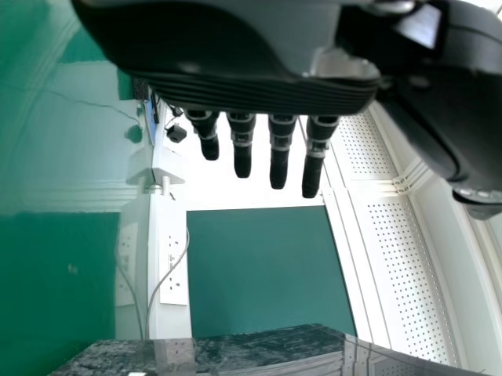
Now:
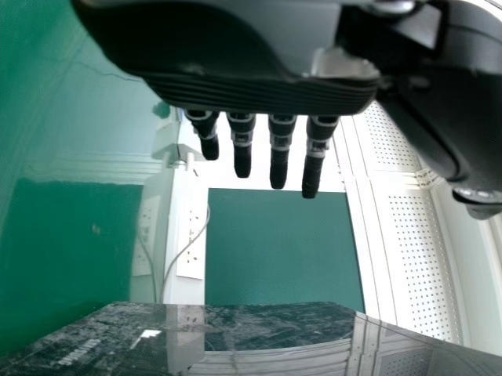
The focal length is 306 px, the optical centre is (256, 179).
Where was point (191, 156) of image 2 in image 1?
[167, 179]
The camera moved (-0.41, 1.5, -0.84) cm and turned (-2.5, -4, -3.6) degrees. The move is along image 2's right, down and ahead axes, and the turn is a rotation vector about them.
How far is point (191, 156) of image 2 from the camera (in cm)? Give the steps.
Match in image 1: (167, 179)
Lens distortion: small
With the camera's turn undone = (167, 179) rotated by (2.5, 4, 3.6) degrees = (190, 161)
Shift in y = 161 - 156 = 5 px, too small to triangulate
Depth: about 77.4 cm
